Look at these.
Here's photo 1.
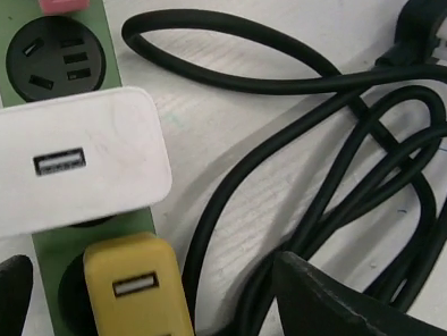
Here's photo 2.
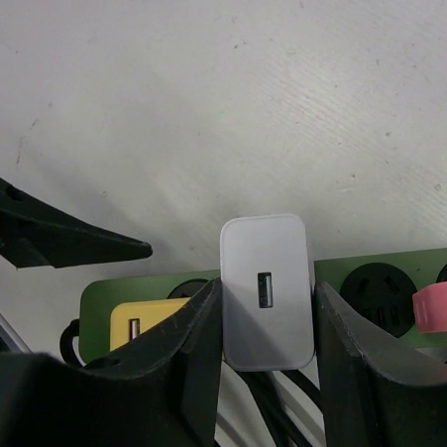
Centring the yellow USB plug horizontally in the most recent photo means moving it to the right.
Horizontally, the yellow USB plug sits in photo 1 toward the left.
